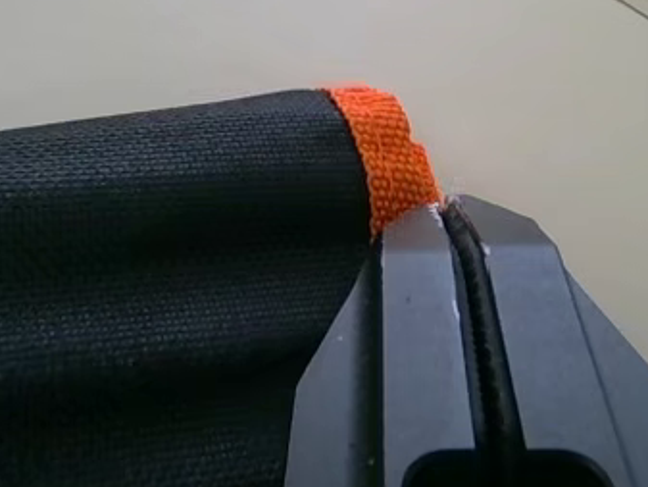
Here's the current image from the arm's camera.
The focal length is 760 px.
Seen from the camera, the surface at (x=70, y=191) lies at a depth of 3.8 in.
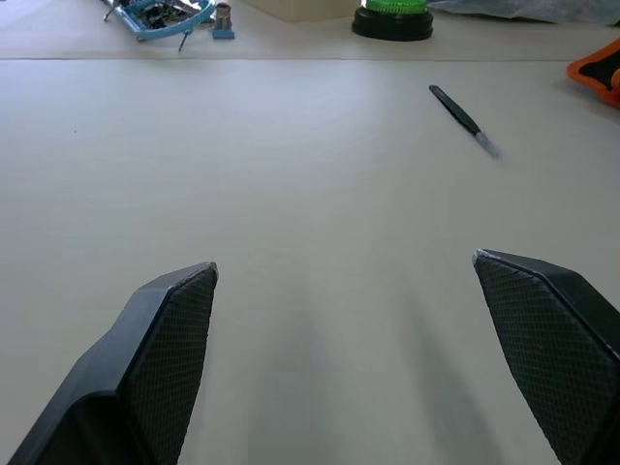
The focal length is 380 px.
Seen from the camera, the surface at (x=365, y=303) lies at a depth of 5.6 in.
